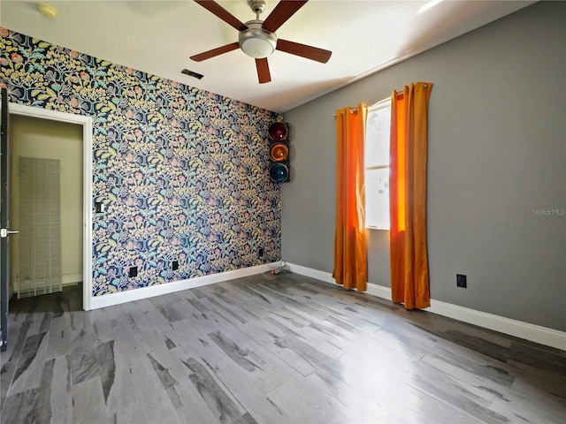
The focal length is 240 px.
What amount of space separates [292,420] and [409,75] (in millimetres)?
3233

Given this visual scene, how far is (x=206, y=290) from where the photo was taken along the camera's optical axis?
3.17m

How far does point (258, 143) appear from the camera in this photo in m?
3.98

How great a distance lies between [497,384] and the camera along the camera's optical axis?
1461 millimetres

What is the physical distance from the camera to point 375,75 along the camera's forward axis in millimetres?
2904

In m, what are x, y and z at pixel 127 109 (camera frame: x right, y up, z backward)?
(-1.84, 1.21, -2.80)

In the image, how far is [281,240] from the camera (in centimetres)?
428

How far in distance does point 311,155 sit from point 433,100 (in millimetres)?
1720

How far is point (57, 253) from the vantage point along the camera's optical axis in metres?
3.22

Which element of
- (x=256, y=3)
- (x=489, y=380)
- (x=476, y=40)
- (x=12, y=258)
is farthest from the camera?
(x=12, y=258)

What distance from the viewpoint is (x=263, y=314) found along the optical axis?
2.46 metres

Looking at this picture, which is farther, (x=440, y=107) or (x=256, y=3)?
(x=440, y=107)

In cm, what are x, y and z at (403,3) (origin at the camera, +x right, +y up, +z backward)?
(95, 165, -187)

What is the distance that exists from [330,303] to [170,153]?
274 cm

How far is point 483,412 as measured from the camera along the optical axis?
4.14ft

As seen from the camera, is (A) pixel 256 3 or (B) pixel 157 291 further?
(B) pixel 157 291

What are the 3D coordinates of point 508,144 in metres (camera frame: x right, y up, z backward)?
(1.93, 0.58, -2.03)

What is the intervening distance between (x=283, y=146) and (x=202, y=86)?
1458mm

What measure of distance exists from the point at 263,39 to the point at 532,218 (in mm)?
2606

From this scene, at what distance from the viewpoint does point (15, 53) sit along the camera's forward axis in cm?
223

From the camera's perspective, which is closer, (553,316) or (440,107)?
(553,316)

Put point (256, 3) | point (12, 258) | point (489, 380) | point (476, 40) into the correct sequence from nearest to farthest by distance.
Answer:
point (489, 380) < point (256, 3) < point (476, 40) < point (12, 258)

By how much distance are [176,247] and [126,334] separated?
1.24m
